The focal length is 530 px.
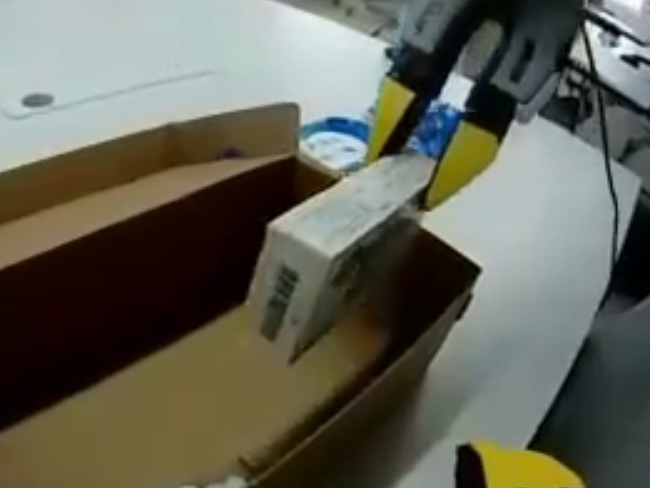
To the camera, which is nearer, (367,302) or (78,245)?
(78,245)

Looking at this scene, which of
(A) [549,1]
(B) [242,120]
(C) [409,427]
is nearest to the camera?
(A) [549,1]

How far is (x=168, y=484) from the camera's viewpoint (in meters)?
0.244

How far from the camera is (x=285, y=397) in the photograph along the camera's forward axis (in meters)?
0.309

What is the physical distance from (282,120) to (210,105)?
0.261m

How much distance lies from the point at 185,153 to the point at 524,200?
38.8 cm

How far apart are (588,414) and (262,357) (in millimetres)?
253

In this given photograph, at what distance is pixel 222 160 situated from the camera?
41.8 cm

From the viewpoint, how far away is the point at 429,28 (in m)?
0.253

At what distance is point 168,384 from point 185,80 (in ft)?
1.547

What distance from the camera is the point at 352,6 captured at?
434.6 cm

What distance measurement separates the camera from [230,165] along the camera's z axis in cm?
37.9

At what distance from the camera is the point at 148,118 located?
1.797ft

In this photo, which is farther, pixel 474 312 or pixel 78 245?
pixel 474 312

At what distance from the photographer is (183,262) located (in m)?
0.319

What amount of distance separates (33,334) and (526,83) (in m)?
0.284

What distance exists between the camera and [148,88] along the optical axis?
611 millimetres

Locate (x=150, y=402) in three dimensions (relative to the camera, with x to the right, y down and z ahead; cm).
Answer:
(-9.5, 9.2, 28.0)

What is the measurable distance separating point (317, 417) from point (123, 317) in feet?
0.433

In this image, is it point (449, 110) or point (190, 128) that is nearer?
point (190, 128)

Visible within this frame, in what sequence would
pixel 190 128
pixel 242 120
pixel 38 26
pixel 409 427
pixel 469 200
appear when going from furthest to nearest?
pixel 38 26 → pixel 469 200 → pixel 190 128 → pixel 242 120 → pixel 409 427

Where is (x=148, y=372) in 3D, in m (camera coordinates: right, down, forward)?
(-0.102, 0.078, 0.295)

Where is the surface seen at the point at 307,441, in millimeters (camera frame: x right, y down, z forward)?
(-3, 75, 192)
